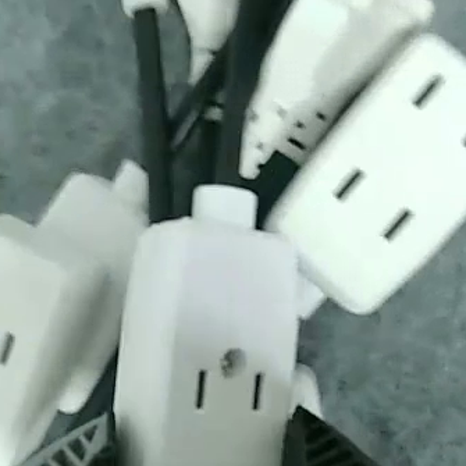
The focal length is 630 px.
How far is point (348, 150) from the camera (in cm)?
12.7
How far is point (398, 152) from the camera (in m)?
0.125
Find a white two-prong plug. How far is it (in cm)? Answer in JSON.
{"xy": [17, 333], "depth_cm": 13.4}
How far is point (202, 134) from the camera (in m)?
0.150
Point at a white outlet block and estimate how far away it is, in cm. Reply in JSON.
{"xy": [434, 134], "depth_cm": 12.2}
